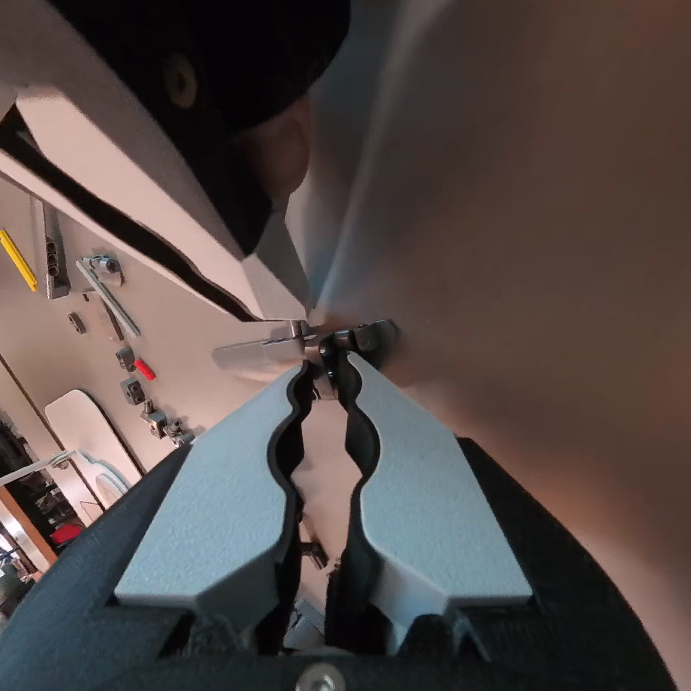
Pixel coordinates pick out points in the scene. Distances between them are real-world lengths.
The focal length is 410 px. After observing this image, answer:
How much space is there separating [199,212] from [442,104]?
0.224ft

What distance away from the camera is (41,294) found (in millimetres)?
305

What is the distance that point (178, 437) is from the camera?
10.13 inches

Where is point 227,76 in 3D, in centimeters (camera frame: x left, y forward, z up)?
(2.0, 7.4, 4.3)

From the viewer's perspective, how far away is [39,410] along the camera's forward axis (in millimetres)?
455

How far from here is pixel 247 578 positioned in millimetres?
61

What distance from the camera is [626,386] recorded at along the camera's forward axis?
0.108 meters

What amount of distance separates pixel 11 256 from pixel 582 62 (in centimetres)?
34.9

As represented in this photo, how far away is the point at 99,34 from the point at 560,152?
9.0cm

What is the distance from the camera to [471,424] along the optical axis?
0.449 feet

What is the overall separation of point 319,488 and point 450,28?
0.175 metres

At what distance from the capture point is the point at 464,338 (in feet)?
0.420

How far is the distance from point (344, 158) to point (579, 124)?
0.196 ft

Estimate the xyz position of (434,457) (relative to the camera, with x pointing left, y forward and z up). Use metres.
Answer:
(-0.019, 0.088, -0.025)

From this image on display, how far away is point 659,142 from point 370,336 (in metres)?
0.082

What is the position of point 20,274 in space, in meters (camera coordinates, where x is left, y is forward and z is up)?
(0.248, 0.313, 0.050)

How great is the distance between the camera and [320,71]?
7.9cm

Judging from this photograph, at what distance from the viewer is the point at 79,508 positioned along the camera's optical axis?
0.562m
